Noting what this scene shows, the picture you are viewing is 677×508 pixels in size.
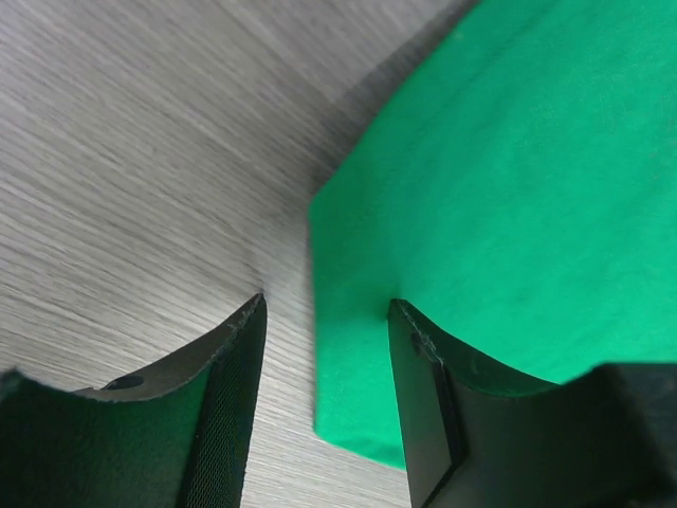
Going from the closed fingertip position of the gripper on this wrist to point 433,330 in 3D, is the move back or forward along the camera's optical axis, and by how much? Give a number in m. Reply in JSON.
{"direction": "back", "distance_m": 0.039}

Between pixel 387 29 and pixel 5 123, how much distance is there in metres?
0.10

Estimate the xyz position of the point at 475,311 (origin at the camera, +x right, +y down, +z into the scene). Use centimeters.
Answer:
(5.6, 2.3, 17.2)

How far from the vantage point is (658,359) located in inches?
8.49

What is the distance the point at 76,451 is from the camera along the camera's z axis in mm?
44

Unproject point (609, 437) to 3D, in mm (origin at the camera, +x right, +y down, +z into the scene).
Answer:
(25, 17, 38)

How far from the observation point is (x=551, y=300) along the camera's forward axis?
176 millimetres

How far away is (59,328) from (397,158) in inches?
5.13

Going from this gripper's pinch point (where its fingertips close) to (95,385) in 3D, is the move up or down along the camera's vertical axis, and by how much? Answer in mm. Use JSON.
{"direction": "down", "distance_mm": 33}

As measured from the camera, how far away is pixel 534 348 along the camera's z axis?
0.632 ft

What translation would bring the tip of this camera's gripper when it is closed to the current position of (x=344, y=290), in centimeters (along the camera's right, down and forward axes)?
(0.5, -0.6, 0.5)

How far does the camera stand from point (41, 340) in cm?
14.7

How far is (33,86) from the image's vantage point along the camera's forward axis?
103 mm

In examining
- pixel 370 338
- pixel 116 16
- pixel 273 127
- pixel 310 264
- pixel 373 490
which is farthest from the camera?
pixel 373 490

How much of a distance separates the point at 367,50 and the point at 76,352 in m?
0.14

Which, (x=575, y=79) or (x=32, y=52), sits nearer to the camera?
(x=32, y=52)

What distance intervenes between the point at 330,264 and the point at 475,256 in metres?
0.06

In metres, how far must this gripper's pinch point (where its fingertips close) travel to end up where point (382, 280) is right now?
0.02

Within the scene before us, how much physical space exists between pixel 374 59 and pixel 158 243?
8.7cm

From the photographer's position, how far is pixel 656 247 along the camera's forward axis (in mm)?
168

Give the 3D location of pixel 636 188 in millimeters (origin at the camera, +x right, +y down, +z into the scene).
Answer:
(109, -25, 150)

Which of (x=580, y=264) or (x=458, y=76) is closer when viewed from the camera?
(x=458, y=76)

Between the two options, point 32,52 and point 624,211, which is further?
point 624,211

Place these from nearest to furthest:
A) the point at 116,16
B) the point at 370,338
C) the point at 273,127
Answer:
the point at 116,16 → the point at 273,127 → the point at 370,338

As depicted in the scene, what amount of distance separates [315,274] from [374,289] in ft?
0.08

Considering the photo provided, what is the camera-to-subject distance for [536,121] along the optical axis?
5.09 inches

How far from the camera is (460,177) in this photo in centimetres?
13.5
